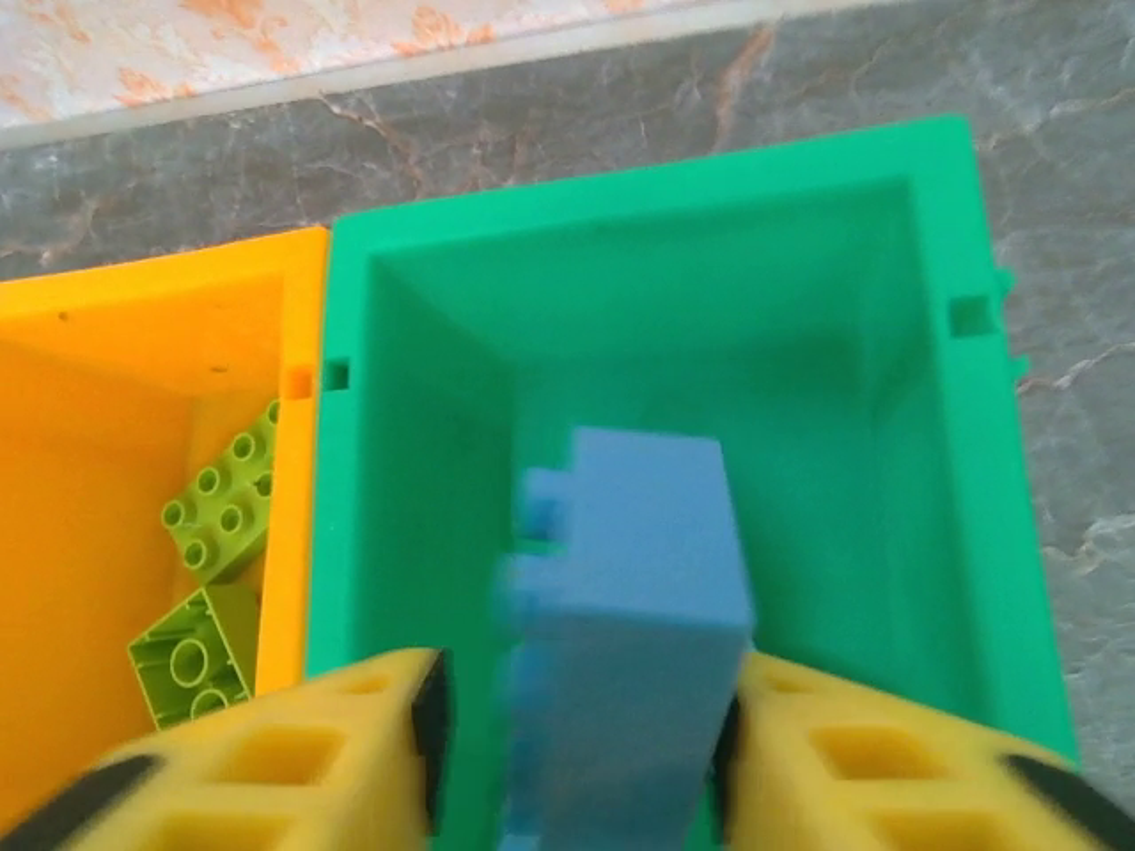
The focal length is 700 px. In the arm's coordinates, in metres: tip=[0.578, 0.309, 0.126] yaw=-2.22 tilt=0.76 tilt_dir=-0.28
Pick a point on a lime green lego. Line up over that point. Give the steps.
Lime green lego: pixel (215, 522)
Spot straight below the gripper: (577, 680)
Error right in the image: about -0.146 m
Error up in the image: about 0.032 m
Image right, in the arm's axes = (cos(yaw), sin(yaw)) = (cos(-2.22), sin(-2.22)) = (-0.605, -0.797)
Image up, in the arm's axes = (-sin(yaw), cos(yaw)) = (0.797, -0.605)
Move = error right * image right + error up * image up = -0.146 * (-0.605, -0.797) + 0.032 * (0.797, -0.605) = (0.114, 0.097) m
Target = tip + move = (0.578, 0.309) + (0.114, 0.097) = (0.692, 0.406) m
Length of the move = sqrt(0.114^2 + 0.097^2) = 0.150 m
Lined up already (within 0.02 m)? 0.150 >= 0.02, so no
